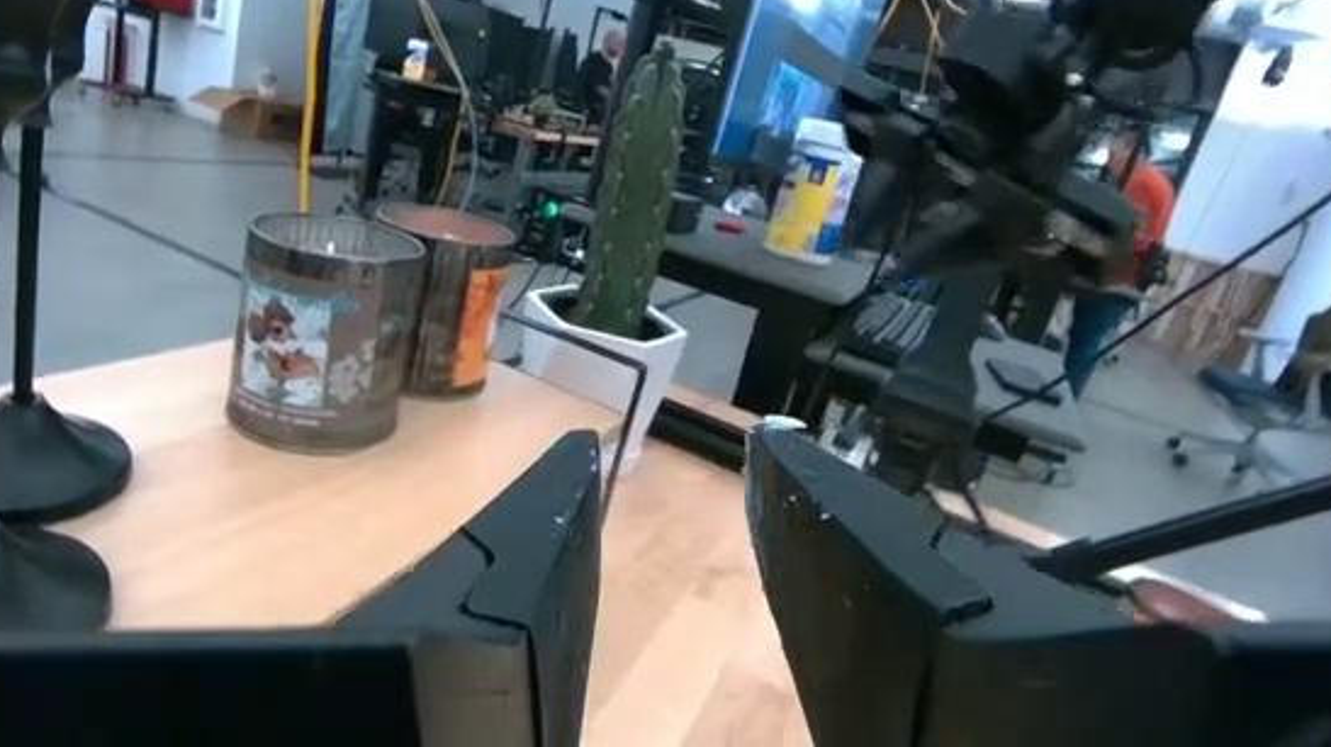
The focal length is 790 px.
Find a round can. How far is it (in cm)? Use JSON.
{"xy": [332, 268], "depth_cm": 31.4}
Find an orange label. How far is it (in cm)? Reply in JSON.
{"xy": [483, 293], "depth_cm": 41.5}
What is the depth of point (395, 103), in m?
4.42
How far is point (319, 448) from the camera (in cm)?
33.8
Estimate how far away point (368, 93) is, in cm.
463.5
